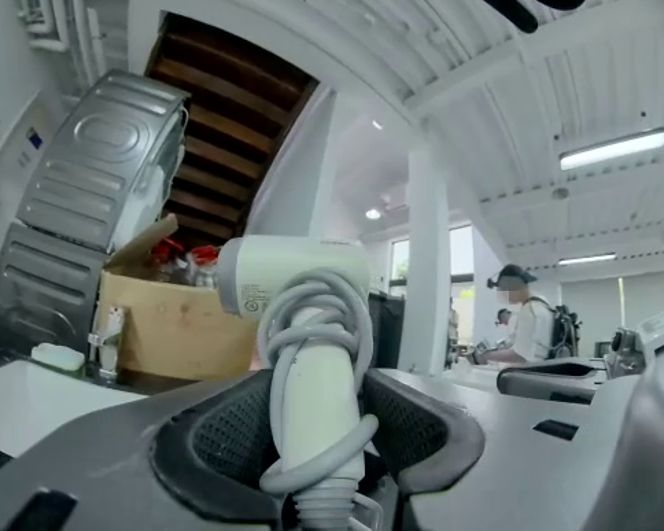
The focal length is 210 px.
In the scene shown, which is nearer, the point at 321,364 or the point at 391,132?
the point at 321,364

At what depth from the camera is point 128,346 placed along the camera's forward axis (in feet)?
1.21

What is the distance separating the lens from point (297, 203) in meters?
1.23

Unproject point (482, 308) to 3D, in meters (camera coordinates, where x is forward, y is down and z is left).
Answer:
(3.972, 0.901, -3.254)

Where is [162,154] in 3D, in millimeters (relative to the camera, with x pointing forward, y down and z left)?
(730, -535, 788)

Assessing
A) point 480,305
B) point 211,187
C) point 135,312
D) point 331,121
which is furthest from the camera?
point 480,305

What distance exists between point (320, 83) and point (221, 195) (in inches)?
52.58

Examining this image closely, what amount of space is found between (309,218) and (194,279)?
0.60m

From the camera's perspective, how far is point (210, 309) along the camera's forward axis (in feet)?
1.61

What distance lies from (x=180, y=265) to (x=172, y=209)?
1542mm

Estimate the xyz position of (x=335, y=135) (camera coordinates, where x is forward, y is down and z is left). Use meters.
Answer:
(1.181, -0.816, -0.032)

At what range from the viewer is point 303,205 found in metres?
1.13

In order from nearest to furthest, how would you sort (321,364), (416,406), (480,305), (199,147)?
(416,406) → (321,364) → (199,147) → (480,305)

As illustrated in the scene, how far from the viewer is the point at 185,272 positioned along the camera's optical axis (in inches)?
27.64

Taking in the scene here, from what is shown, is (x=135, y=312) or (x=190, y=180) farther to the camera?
(x=190, y=180)

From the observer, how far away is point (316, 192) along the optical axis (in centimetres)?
104.1

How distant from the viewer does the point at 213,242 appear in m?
2.12

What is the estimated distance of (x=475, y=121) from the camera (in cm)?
144.1

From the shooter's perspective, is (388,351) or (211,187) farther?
(211,187)

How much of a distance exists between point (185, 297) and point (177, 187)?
183.4cm

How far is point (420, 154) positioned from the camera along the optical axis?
62.34 inches

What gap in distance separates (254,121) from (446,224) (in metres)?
1.71

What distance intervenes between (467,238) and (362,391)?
5324 mm
